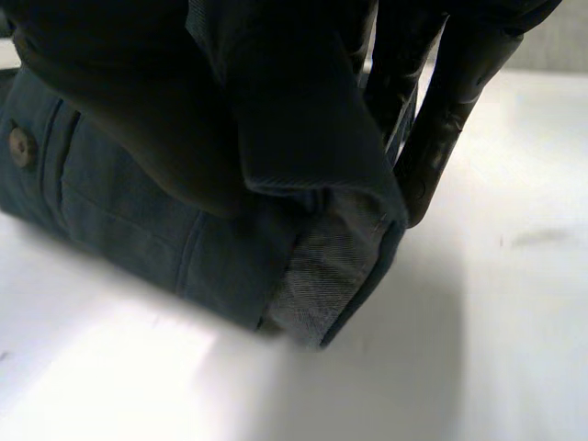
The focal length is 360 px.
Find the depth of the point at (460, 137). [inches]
Somewhere near 13.1 inches.

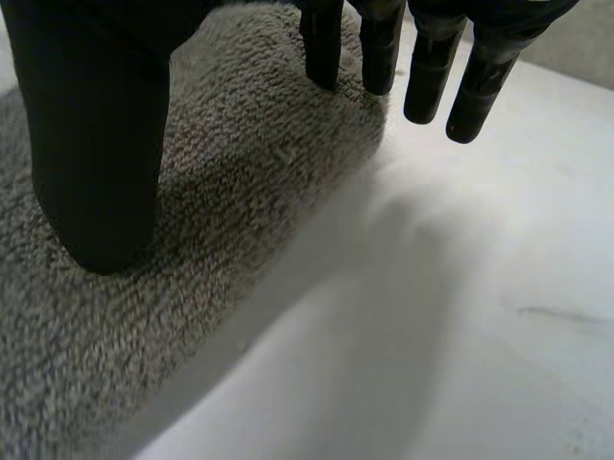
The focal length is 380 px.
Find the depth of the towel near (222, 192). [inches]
Somewhere near 5.5 inches.

